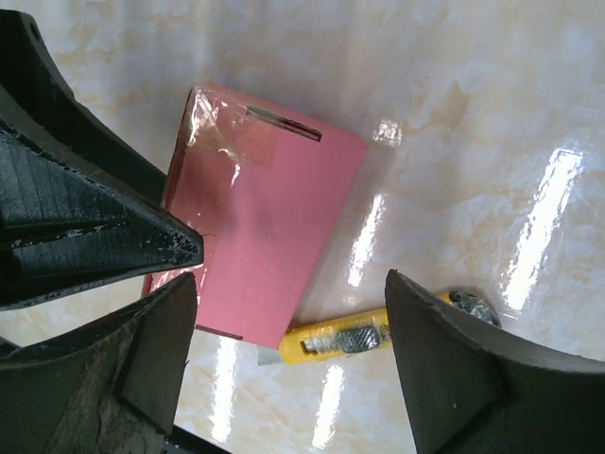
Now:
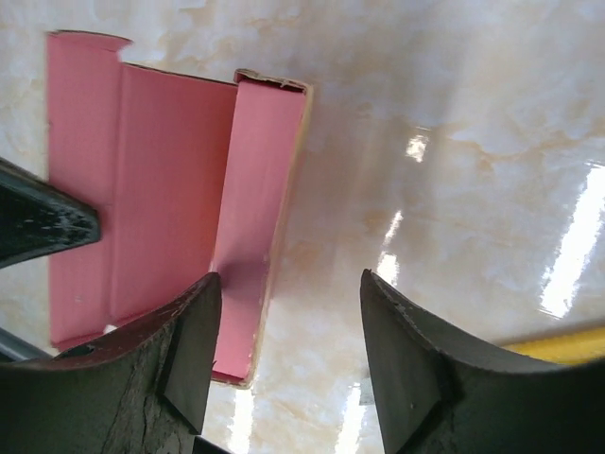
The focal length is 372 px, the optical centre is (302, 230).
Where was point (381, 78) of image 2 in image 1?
[260, 71]
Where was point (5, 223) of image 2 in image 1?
moved
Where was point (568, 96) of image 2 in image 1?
[409, 89]
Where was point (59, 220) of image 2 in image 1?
moved
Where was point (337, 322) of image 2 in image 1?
hidden
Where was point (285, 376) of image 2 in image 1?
[200, 344]
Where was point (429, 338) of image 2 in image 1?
on the gripper
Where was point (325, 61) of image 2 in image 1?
[214, 54]
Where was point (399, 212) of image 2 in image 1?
hidden
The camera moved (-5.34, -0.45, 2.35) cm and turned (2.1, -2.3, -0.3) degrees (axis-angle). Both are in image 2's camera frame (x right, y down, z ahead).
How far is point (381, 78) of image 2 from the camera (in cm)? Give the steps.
Match in image 1: (260, 71)
Lens distortion: small
Corrected for the turn = (260, 71) rotated by (-2.1, 2.3, 0.3) degrees = (276, 87)
Shift in x = 276 - 381 = -105 px
Pixels from centre = 276 - 302 = -26 px
Depth = (focal length * move right - pixels from centre * move ahead) / shift = (372 * (-5.34) - (-26) * 2.35) / (-105) = (-1986.48 - (-61.1)) / (-105) = -1925.38 / (-105) = 18.3 cm
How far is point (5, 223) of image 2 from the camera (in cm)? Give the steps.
Match in image 1: it moved, so can't triangulate
Estimated depth ~ 12.7 cm
